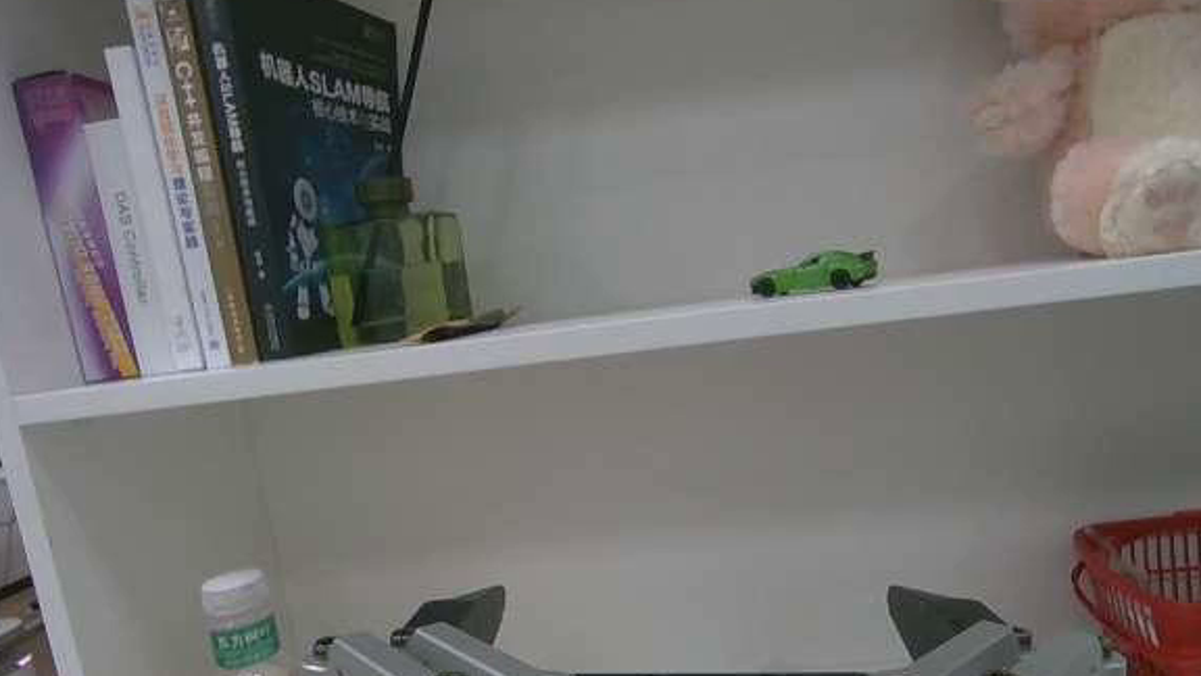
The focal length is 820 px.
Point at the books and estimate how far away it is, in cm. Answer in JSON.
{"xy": [197, 161], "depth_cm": 52.7}
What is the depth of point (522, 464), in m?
0.738
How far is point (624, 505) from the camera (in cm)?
73.6
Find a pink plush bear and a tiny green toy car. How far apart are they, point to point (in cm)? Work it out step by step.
Pink plush bear: pixel (1154, 71), depth ≈ 51.7 cm
Tiny green toy car: pixel (814, 276), depth ≈ 51.7 cm
Difference in the image plane ≈ 25.4 cm
Depth difference = 51.7 − 51.7 = 0.0 cm
Distance = √(difference in the image plane² + depth difference²) = √(25.4² + 0.0²) = 25.4 cm
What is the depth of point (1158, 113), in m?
0.511
